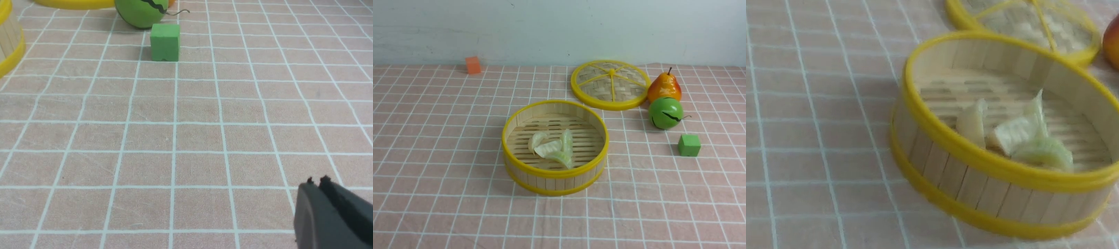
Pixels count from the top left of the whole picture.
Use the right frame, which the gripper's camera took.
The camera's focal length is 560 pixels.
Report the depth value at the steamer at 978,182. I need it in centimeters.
Around 43.1 cm

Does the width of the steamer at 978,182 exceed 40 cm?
No

